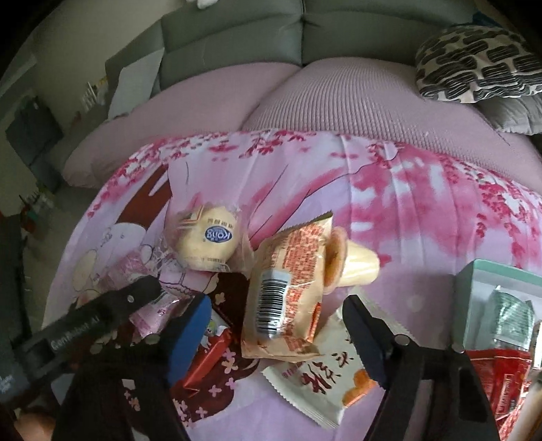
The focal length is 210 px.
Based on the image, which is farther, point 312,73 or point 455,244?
point 312,73

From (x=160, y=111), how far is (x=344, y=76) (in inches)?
21.90

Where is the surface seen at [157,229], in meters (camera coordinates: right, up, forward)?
(-0.127, -0.008, 0.215)

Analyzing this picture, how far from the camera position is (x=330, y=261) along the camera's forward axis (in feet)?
0.425

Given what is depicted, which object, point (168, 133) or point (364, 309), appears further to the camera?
point (168, 133)

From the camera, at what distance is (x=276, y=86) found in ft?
1.725

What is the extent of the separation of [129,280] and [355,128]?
32.7 centimetres

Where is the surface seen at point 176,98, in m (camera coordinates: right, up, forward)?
(-0.320, 0.422, 0.592)

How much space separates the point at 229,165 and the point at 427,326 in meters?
0.267

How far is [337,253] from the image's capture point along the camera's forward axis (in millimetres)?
128

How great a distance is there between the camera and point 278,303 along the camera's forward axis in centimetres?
10.8

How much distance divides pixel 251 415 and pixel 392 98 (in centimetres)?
46.4

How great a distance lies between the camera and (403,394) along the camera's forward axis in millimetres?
38

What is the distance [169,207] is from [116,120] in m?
1.028

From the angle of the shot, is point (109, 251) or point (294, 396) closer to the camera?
point (294, 396)

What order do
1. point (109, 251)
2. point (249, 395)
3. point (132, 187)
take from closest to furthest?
point (249, 395), point (109, 251), point (132, 187)

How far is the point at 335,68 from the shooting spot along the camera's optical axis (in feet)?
1.484

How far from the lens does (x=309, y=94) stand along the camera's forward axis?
353mm

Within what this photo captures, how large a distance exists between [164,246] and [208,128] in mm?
325

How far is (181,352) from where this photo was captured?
69 millimetres

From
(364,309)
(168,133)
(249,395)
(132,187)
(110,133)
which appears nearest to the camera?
(364,309)

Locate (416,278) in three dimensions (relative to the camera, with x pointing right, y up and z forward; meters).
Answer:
(0.115, -0.043, 0.134)

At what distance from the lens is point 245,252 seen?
5.75 inches
